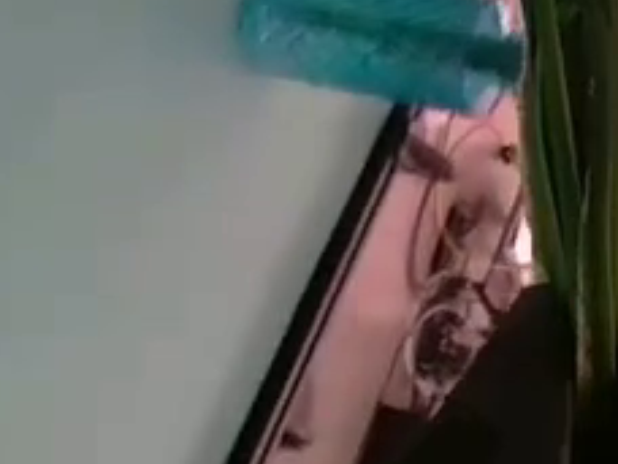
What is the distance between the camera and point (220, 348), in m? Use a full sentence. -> From where the picture was taken, point (220, 348) is about 0.456 metres away.
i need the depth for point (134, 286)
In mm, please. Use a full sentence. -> Along the camera's viewing axis, point (134, 286) is 391 millimetres out.
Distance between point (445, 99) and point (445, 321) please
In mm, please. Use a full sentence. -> Going straight from point (445, 99) to point (445, 321) covers 2714 millimetres.
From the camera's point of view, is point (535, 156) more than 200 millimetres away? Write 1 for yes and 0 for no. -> 0
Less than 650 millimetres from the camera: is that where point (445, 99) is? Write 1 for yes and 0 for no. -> 1
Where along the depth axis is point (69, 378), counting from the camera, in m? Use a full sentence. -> The z-distance from the camera to point (69, 378) is 0.374 metres.
